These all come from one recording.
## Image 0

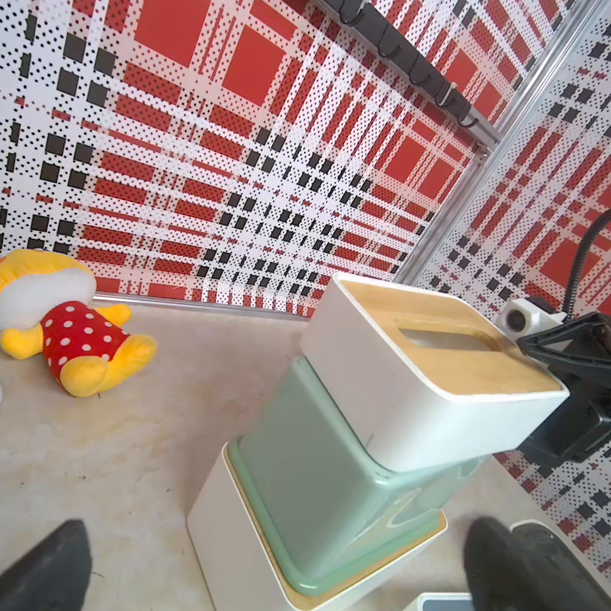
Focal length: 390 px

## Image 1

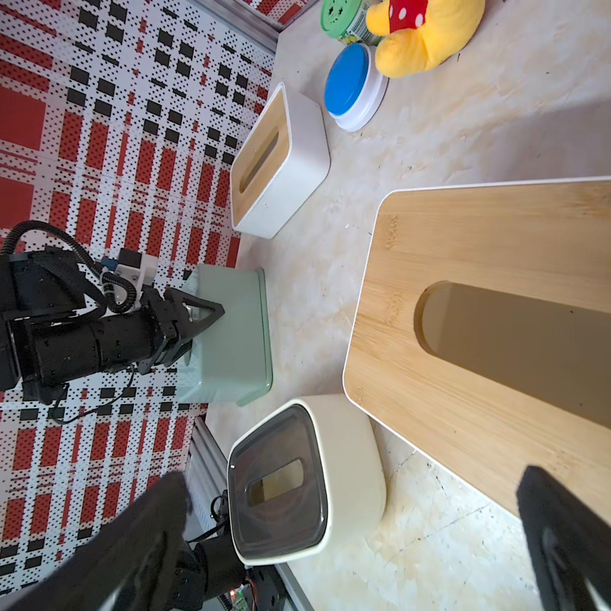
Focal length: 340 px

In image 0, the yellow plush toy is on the left.
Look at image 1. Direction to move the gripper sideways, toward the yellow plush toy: right.
